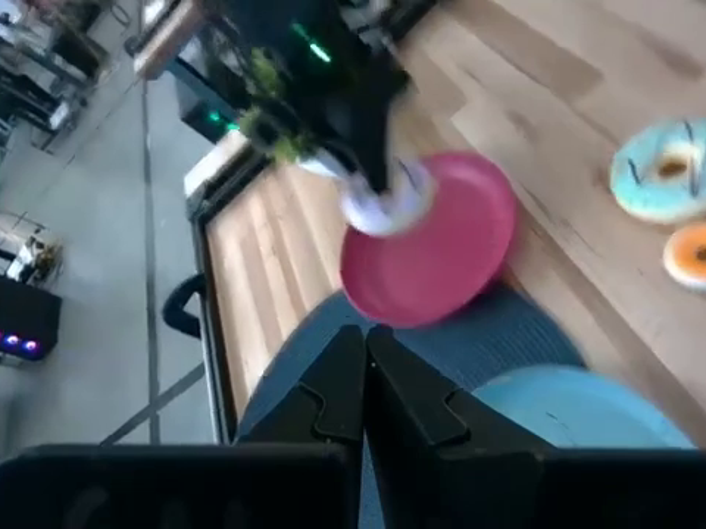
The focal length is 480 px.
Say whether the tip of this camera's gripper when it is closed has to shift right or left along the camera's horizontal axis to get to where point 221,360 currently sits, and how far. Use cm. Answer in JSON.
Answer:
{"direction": "left", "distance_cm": 18.3}

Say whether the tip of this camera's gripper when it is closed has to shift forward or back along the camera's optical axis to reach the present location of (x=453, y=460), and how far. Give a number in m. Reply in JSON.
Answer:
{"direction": "back", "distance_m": 0.055}

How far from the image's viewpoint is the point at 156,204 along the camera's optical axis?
127.89 inches

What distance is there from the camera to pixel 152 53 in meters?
1.566

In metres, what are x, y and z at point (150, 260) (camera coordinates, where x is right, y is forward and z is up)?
(-1.285, 2.948, 0.024)

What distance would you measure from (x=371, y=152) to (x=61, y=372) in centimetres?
339.9

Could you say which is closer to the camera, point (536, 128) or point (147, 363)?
point (536, 128)

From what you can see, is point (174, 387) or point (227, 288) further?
point (174, 387)

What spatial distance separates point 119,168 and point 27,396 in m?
1.957

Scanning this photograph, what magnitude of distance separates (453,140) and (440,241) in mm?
135

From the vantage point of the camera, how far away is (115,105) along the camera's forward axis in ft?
16.067

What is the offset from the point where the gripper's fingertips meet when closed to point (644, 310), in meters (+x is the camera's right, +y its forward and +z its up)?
(0.214, 0.256, -0.015)

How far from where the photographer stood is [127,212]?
11.516 ft

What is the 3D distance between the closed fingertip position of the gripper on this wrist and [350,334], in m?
0.013

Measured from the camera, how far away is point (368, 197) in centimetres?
44.4

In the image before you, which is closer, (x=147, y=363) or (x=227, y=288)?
(x=227, y=288)

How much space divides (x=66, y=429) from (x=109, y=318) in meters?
0.701

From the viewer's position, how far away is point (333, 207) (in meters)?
0.638

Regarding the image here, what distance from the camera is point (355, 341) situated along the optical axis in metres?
0.095

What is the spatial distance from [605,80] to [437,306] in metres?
0.270

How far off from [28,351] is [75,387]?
2.157 ft

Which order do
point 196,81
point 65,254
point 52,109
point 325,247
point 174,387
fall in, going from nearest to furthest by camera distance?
point 325,247 → point 196,81 → point 174,387 → point 65,254 → point 52,109

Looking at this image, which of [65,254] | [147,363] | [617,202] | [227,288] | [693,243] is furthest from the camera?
[65,254]

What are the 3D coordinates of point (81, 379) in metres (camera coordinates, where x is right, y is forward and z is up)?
(-1.688, 2.845, -0.718)

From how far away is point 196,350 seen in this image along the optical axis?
2266 mm

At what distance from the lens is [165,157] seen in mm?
3486

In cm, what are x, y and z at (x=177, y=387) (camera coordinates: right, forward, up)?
(-84.8, 223.8, -59.1)
